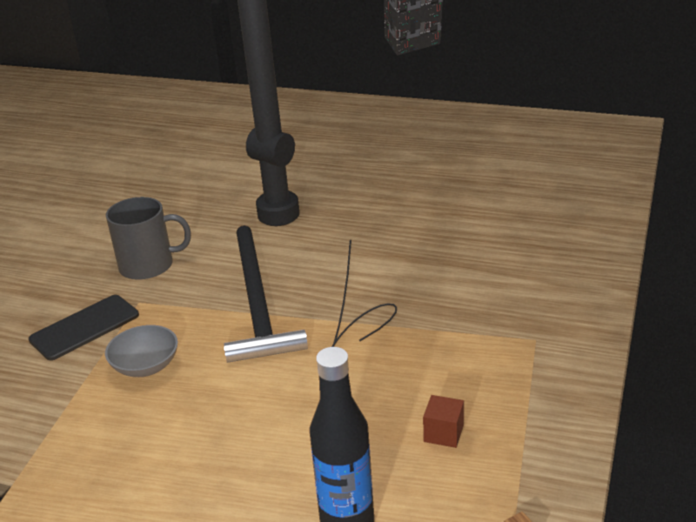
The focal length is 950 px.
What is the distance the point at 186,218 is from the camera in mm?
1606

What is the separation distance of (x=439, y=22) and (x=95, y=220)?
72.6cm

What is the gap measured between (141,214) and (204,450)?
0.48 m

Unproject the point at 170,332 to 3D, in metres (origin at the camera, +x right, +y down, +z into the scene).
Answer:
(-0.242, 0.098, 1.294)

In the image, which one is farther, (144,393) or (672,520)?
(672,520)

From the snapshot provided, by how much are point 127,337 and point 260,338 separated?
187 mm

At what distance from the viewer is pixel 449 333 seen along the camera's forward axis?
1.30 meters

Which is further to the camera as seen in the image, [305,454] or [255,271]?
[255,271]

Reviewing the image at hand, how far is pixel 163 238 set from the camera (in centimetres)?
145.5

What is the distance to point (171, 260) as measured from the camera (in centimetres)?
149.2

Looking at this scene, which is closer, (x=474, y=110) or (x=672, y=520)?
(x=474, y=110)

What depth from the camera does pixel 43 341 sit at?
1.33 metres

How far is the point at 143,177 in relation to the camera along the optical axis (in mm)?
1739

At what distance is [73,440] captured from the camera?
117.2cm

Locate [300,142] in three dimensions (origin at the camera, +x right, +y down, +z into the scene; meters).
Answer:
(-0.091, -0.227, 1.820)

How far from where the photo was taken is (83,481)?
1.11 meters

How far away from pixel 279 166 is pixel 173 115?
1.773ft
